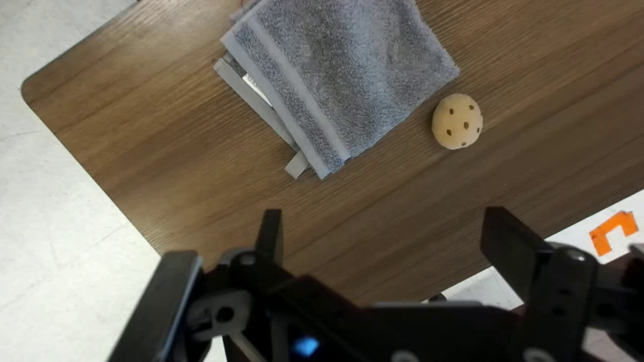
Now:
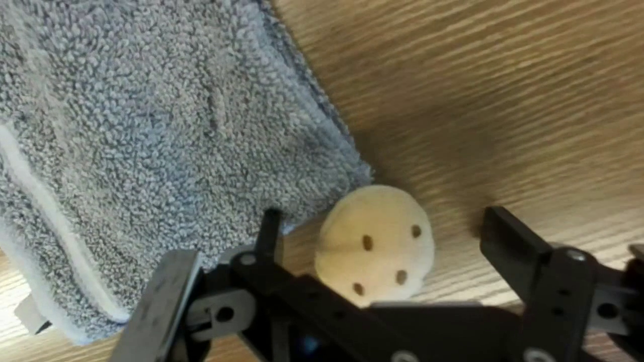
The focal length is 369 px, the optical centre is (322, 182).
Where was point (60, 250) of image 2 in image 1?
[319, 126]
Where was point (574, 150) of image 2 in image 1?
[540, 40]
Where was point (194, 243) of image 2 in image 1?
[383, 111]
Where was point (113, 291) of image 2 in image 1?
[345, 143]
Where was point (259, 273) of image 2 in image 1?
on the gripper
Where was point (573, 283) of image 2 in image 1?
on the gripper
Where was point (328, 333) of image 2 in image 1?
on the gripper
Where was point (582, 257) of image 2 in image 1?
on the gripper
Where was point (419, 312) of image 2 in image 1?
on the gripper
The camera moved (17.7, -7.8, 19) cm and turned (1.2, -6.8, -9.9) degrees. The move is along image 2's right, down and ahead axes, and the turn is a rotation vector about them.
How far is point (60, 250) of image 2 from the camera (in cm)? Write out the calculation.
Match in image 1: (319, 126)
Lens distortion: small
Corrected for the turn = (319, 126) rotated by (-1.2, 6.8, 9.9) degrees = (372, 138)
Parallax in x = 372 - 60 = 312 px
Pixels from centre = 372 - 322 = 50 px
Depth = (focal length * move right - pixels from centre * move ahead) / parallax = (369 * 17.7 - 50 * 19) / 312 = (6531.3 - 950) / 312 = 5581.3 / 312 = 17.9 cm
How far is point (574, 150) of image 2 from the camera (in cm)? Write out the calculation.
Match in image 1: (540, 40)
Lens distortion: small
Corrected for the turn = (540, 40) rotated by (-1.2, 6.8, 9.9) degrees = (625, 83)
Parallax in y = 83 - 150 = -67 px
Pixels from centre = 83 - 182 = -99 px
Depth = (focal length * move down - pixels from centre * move ahead) / parallax = (369 * (-7.8) - (-99) * 19) / (-67) = (-2878.2 - (-1881)) / (-67) = -997.2 / (-67) = 14.9 cm
